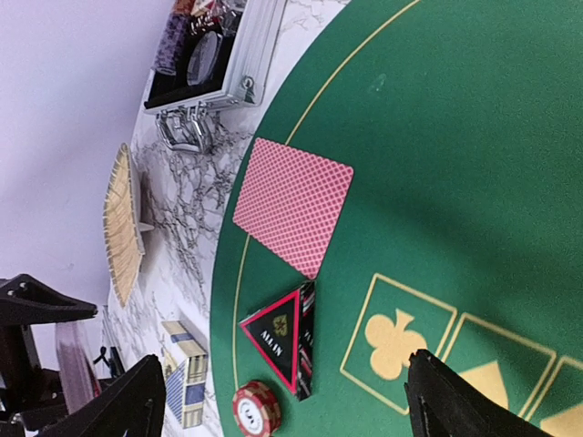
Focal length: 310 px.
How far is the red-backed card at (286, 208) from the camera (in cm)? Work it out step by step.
Real size ≈ 6.2 cm
Edge pixels: (273, 250), (306, 152)
Size in pixels = √((306 - 273)² + (250 - 152)²) = 103 px
Distance from the camera = focal length · real size / size in pixels = 310 · 6.2 / 103 = 18.7 cm
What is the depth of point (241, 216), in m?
0.219
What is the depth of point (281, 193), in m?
0.191
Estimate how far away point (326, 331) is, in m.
0.156
